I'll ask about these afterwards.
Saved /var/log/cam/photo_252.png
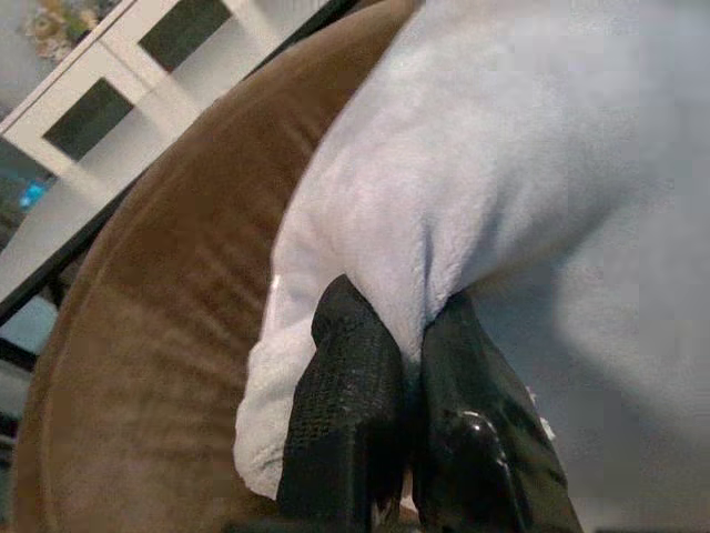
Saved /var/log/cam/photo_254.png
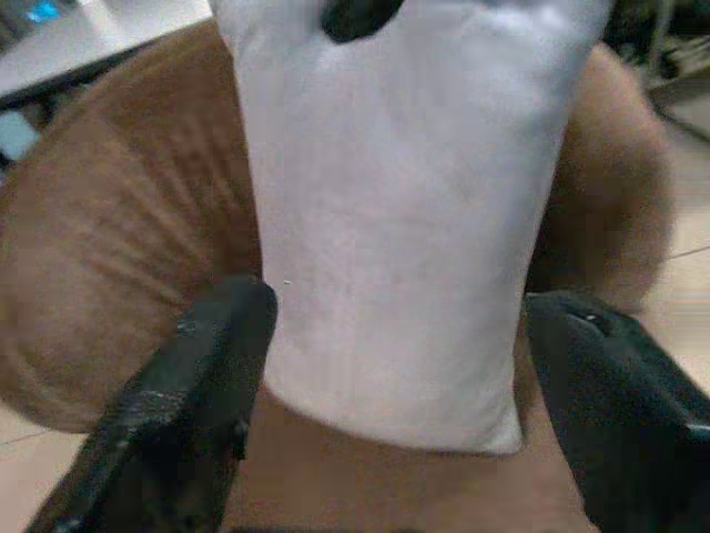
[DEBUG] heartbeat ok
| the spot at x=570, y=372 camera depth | 83 millimeters. |
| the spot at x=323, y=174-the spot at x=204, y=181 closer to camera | The spot at x=323, y=174. |
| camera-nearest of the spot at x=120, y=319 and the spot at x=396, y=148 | The spot at x=396, y=148. |
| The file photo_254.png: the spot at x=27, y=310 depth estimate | 537 millimeters. |
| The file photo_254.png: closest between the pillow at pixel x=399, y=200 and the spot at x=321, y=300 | The pillow at pixel x=399, y=200. |
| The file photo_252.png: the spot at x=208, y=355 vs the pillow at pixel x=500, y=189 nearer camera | The pillow at pixel x=500, y=189. |
